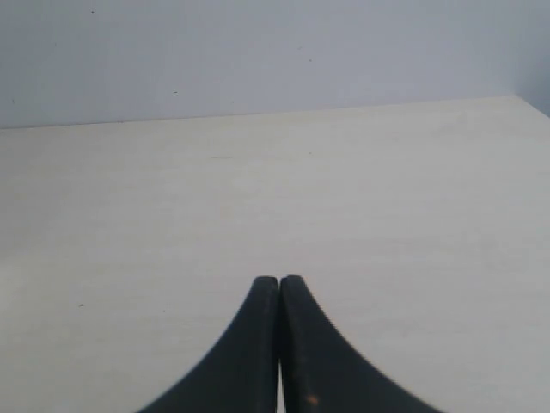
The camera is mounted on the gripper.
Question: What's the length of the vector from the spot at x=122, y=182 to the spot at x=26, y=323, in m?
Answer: ~0.200 metres

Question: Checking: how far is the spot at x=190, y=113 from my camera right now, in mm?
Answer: I'd estimate 700 millimetres.

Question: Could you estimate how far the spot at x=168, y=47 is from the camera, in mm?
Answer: I'd estimate 639 millimetres.

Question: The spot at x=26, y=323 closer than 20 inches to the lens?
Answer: Yep.

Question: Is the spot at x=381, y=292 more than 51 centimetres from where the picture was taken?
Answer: Nope.

